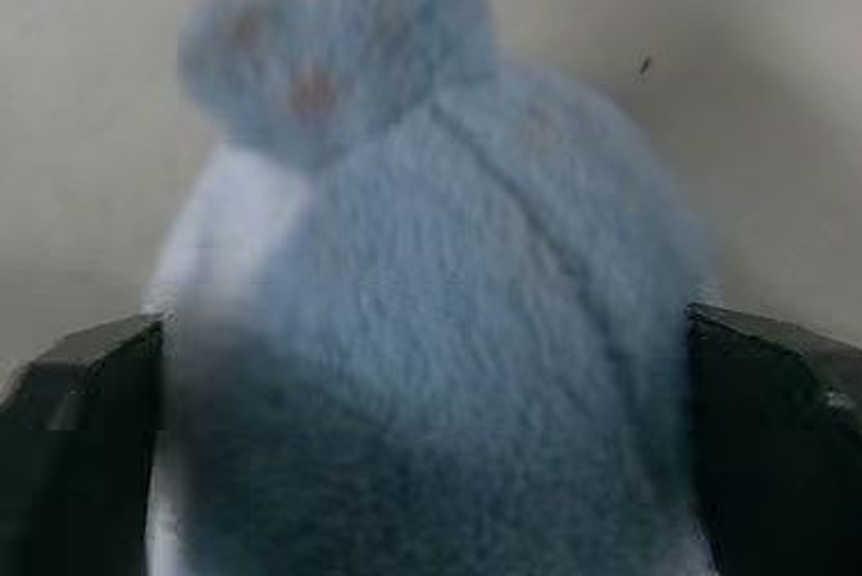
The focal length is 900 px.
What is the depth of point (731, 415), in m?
0.082
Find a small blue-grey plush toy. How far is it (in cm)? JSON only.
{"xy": [426, 388], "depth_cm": 8.3}
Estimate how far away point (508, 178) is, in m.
0.088
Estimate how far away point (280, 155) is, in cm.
9.3
